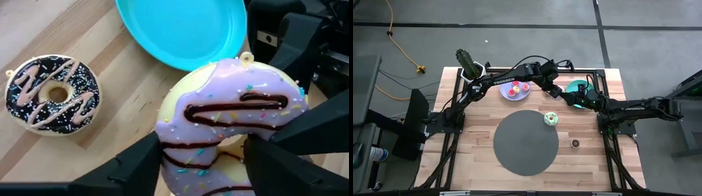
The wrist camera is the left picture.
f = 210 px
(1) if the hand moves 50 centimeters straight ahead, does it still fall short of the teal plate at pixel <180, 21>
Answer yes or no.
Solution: No.
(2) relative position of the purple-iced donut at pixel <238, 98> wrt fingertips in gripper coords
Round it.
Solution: 1 centimeter to the right, 3 centimeters up, 1 centimeter back.
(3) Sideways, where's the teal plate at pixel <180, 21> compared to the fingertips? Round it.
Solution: 2 centimeters to the left.
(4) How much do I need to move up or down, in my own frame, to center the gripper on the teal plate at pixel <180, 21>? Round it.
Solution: 7 centimeters up.
